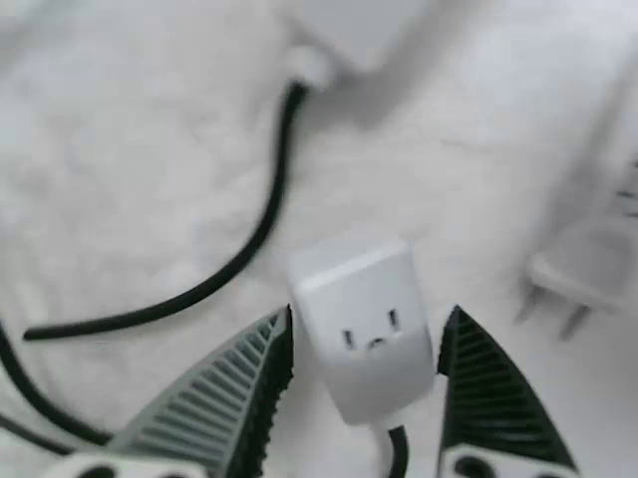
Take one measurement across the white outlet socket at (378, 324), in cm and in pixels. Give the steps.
Physical size ≈ 2.8 cm
Edges: (310, 338), (425, 315)
Size in the image = √((425 - 310)² + (338 - 315)²) = 117 px
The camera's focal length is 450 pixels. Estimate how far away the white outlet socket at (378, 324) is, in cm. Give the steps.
Distance = focal length × physical size / size in the image = 450 × 2.8 / 117 = 10.8 cm
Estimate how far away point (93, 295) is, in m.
0.143
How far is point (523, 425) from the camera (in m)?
0.083
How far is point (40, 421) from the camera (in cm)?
16.0
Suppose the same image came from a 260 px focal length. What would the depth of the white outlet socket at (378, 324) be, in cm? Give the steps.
Distance = focal length × physical size / size in the image = 260 × 2.8 / 117 = 6.2 cm
